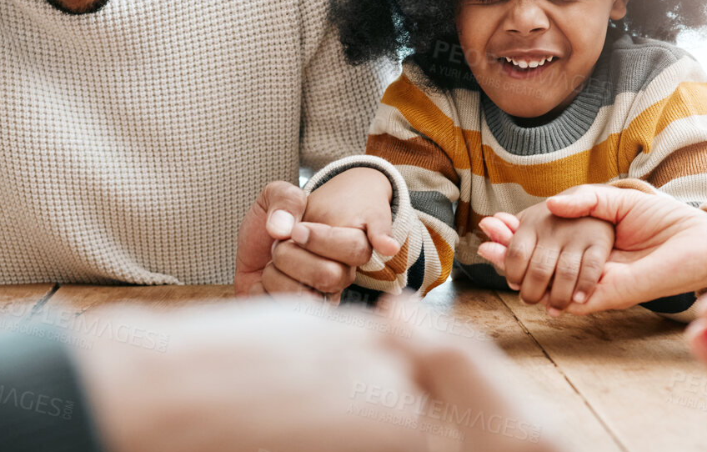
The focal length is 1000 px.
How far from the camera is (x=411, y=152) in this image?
103 cm

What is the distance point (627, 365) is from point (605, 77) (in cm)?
44

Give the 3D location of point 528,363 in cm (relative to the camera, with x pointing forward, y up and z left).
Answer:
(71, -10, -13)

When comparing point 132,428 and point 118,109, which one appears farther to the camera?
point 118,109

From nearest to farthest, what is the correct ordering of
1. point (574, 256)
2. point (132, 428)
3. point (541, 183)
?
point (132, 428)
point (574, 256)
point (541, 183)

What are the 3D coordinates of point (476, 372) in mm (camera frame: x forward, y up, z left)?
(332, -50, -42)

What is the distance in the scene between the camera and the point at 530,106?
102 cm

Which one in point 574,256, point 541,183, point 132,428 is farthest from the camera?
point 541,183

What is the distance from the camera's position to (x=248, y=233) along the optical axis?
882 millimetres

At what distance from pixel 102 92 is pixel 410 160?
1.16 ft

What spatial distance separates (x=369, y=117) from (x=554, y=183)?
0.79 ft

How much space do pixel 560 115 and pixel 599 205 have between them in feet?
0.87

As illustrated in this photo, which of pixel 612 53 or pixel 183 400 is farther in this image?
pixel 612 53

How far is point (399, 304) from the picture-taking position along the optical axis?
0.63m

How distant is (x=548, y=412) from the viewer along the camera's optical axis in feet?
1.85

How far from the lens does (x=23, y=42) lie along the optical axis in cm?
112

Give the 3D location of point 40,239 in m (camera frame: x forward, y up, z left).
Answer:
(1.11, -0.02, 0.34)

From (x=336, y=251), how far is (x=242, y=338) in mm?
489

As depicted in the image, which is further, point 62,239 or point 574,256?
point 62,239

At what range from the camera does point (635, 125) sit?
3.18 feet

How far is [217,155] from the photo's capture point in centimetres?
114

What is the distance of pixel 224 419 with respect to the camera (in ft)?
0.94

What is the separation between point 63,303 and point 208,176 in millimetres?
246
